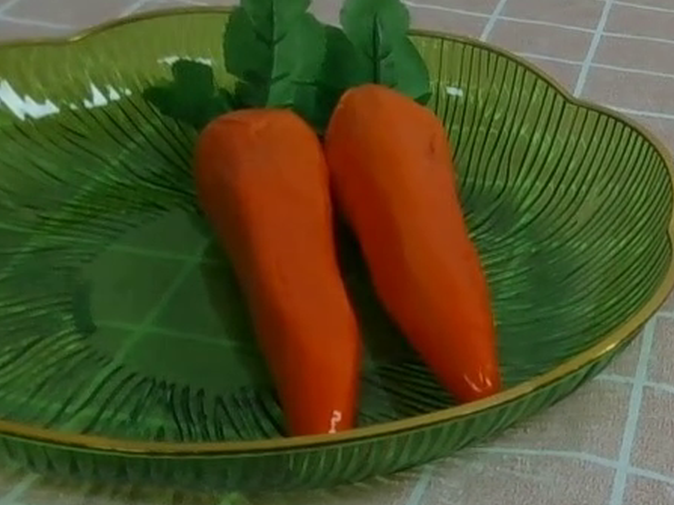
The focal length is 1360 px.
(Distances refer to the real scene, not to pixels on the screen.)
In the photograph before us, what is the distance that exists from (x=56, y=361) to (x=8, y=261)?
0.167 feet

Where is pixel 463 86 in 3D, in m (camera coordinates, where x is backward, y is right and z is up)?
(-0.471, 0.043, 0.057)

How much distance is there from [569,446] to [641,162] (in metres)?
0.105

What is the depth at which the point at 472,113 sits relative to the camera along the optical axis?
46.8 cm

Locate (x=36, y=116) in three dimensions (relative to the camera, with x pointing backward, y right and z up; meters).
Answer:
(-0.470, -0.093, 0.042)

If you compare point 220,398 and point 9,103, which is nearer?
point 220,398

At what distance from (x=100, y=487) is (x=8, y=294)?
92mm

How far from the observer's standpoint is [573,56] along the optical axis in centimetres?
58.3

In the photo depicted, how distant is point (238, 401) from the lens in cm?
38.3

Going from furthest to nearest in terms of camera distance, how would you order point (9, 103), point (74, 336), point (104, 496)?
point (9, 103)
point (74, 336)
point (104, 496)

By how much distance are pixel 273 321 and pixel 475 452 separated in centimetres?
6.5

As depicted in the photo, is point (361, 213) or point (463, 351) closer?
point (463, 351)

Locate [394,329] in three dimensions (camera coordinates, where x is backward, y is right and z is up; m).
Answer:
(-0.401, 0.016, -0.022)

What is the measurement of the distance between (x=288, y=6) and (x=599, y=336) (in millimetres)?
168

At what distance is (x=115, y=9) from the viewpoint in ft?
2.020

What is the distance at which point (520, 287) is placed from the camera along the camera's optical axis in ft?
1.393

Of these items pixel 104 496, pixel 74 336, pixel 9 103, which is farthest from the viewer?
pixel 9 103

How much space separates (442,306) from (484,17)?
0.903ft

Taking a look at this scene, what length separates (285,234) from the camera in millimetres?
397

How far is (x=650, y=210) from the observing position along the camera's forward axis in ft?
1.323

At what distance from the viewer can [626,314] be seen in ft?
1.198

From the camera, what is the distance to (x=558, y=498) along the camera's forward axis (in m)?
0.343

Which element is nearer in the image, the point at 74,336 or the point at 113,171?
the point at 74,336
